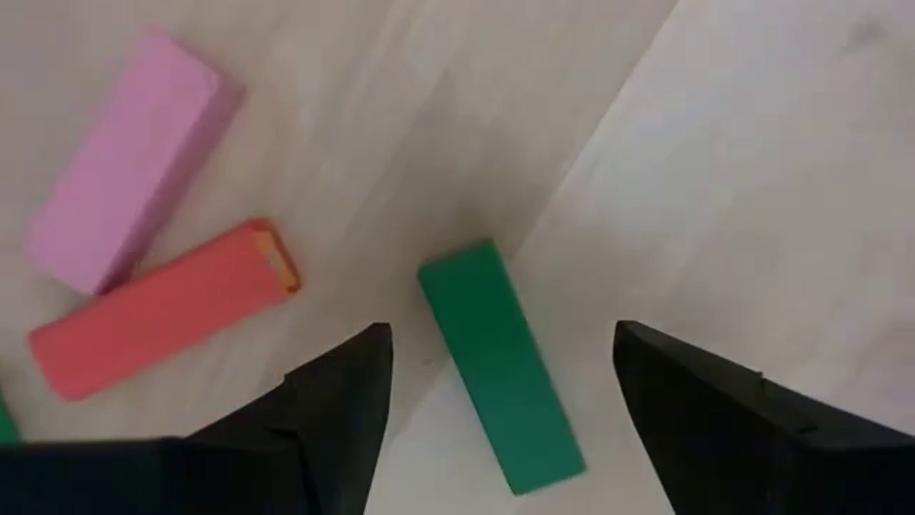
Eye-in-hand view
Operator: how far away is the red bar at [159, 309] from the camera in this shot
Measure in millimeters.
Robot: Approximately 131 millimeters.
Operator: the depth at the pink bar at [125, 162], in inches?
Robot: The camera is 5.3 inches from the pink bar at [125, 162].
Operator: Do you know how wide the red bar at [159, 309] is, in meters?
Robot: Roughly 0.024 meters.
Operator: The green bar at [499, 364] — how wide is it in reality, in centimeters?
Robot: Something like 2.5 centimeters.
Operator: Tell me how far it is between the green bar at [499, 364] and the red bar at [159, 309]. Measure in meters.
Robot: It comes to 0.100 meters.
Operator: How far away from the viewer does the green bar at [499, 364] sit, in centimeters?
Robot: I'd say 14.2 centimeters.
